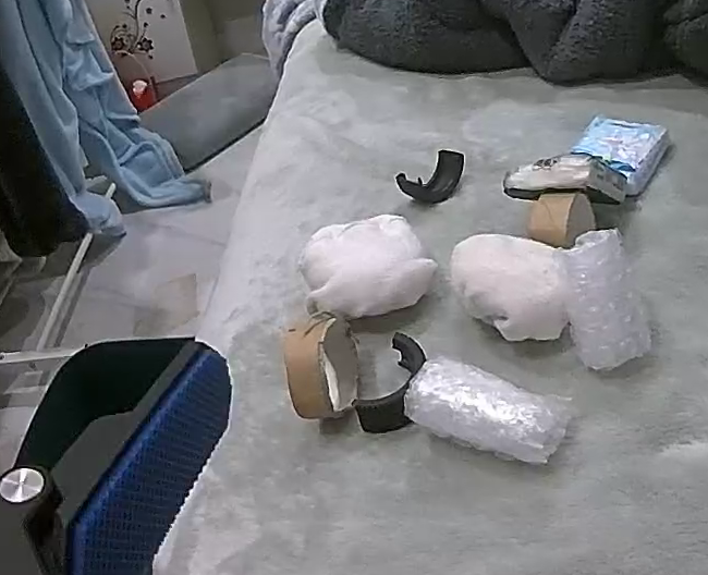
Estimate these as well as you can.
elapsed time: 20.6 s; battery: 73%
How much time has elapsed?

20.6 s

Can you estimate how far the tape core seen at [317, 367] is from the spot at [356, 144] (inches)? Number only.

11.2

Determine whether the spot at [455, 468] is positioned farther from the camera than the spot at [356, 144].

No

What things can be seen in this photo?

There are two white bundles, two rolls of bubble wrap, two brown rings, two curved black pieces, a blue and white packet and another packet on a pale fuzzy blanket, with dark grey fabric behind and light blue fabric to the left.

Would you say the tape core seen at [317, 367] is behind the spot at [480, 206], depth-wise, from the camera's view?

No

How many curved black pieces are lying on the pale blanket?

There are two curved black pieces.

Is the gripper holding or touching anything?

No, the gripper does not appear to be holding any object.

